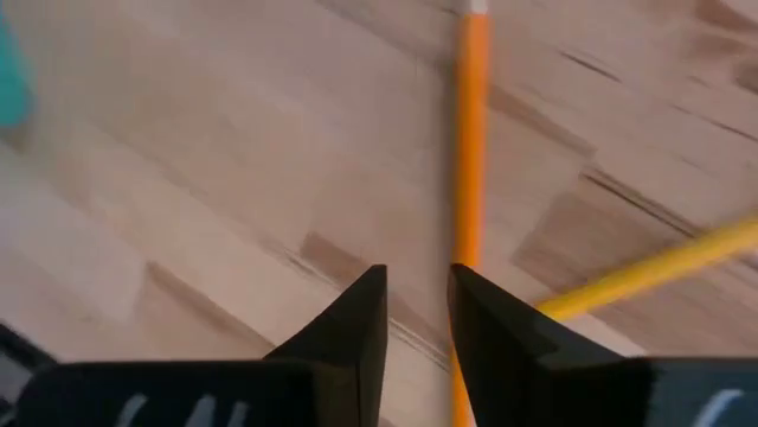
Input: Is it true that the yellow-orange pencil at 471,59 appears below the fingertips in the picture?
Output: no
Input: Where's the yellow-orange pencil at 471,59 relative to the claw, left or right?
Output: right
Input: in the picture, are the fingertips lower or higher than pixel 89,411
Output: higher
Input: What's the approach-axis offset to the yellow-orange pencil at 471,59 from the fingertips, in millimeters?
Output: 27 mm
